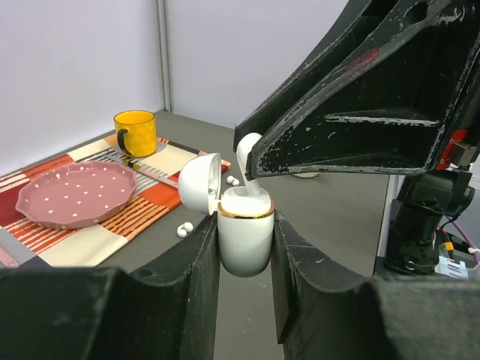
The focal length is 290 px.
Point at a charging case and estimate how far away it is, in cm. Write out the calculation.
Position in the image: (245, 215)
Edges: (198, 156), (267, 263)
Apparent size = sqrt((267 - 198)^2 + (263 - 156)^2) = 127 px
Actual size: about 5.0 cm
Depth = focal length * actual size / apparent size = 290 * 5.0 / 127 = 11.4 cm
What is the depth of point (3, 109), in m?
0.58
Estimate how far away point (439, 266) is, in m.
0.45
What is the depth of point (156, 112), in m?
0.94
